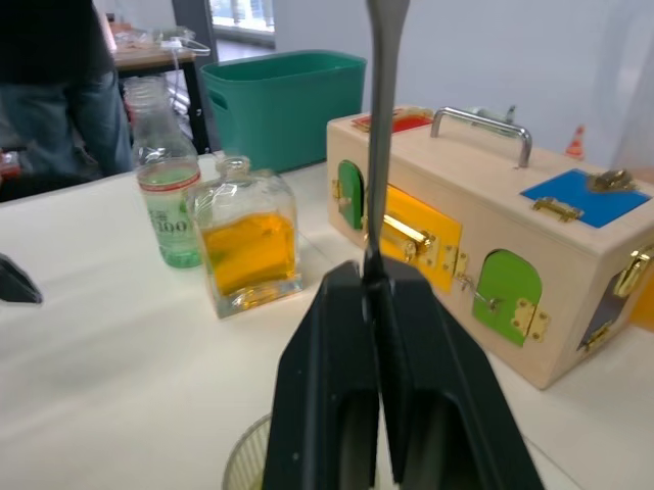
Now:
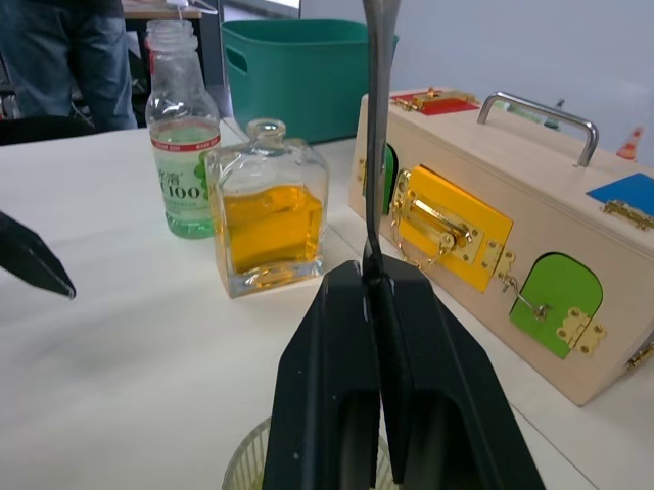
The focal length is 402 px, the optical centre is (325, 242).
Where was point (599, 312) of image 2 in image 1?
[541, 300]
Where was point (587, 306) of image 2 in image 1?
[531, 296]
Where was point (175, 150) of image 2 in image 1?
[160, 190]
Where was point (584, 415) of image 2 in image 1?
[545, 397]
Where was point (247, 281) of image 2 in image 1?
[234, 301]
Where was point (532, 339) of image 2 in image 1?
[494, 331]
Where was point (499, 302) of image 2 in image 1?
[461, 299]
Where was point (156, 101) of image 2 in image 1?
[140, 149]
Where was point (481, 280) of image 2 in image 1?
[445, 281]
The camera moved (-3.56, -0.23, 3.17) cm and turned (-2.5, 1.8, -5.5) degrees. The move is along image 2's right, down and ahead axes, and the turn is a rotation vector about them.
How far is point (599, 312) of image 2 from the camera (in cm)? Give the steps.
Same point in image 1: (541, 300)
Lens distortion: small
Corrected for the turn = (541, 300) rotated by (2.5, -1.8, 5.5) degrees = (518, 301)
Disparity in x = 518 - 599 = -81 px
Pixels from centre = 518 - 325 = 193 px
Depth = (focal length × move right - pixels from centre × move ahead) / disparity = (402 × (-3.56) - 193 × 3.17) / (-81) = (-1431.12 - 611.81) / (-81) = -2042.93 / (-81) = 25.2 cm
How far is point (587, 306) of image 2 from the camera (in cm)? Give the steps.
Same point in image 1: (531, 296)
Lens distortion: small
Corrected for the turn = (531, 296) rotated by (2.5, -1.8, 5.5) degrees = (509, 296)
Disparity in x = 509 - 587 = -78 px
Pixels from centre = 509 - 325 = 184 px
Depth = (focal length × move right - pixels from centre × move ahead) / disparity = (402 × (-3.56) - 184 × 3.17) / (-78) = (-1431.12 - 583.28) / (-78) = -2014.4 / (-78) = 25.8 cm
